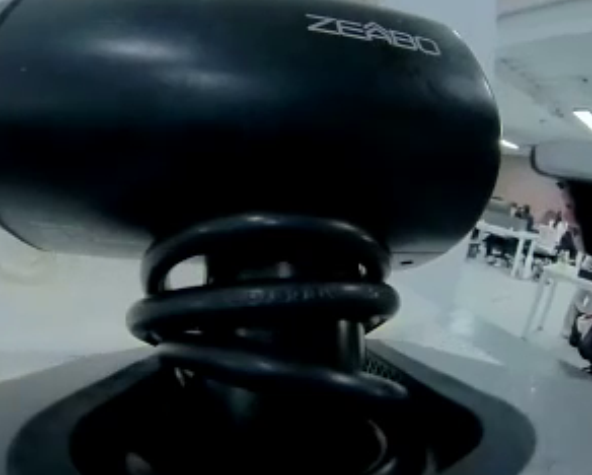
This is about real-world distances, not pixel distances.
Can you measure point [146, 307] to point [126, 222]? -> Looks like 2.5 cm.
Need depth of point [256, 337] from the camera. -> The depth is 7.9 cm.
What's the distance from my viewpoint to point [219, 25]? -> I'd say 6.2 cm.
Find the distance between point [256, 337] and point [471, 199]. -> Looks like 7.5 cm.
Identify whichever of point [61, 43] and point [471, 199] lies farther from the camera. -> Point [471, 199] is deeper.
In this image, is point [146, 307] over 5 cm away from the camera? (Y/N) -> Y
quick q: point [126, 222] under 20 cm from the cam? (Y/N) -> Y
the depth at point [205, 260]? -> About 8.1 cm from the camera.
